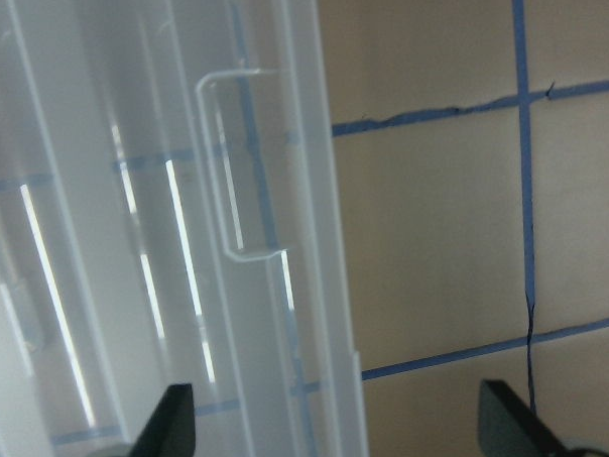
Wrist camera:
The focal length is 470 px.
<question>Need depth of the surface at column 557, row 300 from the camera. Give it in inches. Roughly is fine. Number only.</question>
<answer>18</answer>
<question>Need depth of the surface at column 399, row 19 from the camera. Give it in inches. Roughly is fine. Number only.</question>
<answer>15</answer>
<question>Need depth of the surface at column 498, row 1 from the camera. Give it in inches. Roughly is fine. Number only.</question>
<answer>15</answer>
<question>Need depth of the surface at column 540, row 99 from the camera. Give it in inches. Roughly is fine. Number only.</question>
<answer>16</answer>
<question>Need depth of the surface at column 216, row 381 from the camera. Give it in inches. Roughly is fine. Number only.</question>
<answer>17</answer>
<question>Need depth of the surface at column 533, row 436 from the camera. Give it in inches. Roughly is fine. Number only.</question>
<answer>4</answer>
